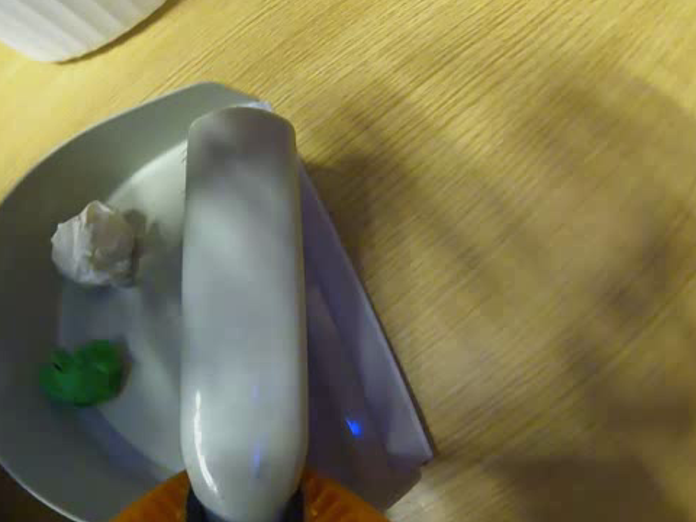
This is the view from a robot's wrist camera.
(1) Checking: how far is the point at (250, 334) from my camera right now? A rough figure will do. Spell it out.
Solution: Twelve centimetres.
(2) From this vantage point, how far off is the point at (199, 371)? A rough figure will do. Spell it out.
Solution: Eleven centimetres.
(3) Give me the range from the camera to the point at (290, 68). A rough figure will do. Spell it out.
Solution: Twenty-five centimetres.
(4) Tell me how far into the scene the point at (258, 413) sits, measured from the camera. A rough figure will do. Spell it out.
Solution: Eleven centimetres.
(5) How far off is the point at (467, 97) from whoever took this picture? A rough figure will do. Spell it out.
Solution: Twenty-two centimetres.
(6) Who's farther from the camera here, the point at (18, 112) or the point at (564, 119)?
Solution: The point at (18, 112).
